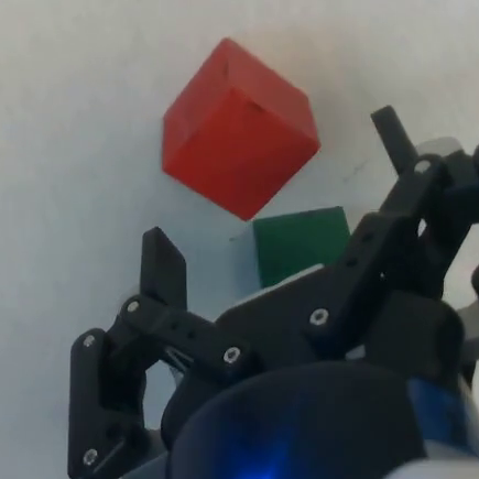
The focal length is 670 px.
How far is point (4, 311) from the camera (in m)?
0.412
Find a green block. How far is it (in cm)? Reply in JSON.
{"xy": [294, 241], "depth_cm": 34.8}
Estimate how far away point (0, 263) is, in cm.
38.7
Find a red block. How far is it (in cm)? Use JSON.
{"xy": [240, 133], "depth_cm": 27.5}
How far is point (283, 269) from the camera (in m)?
0.337
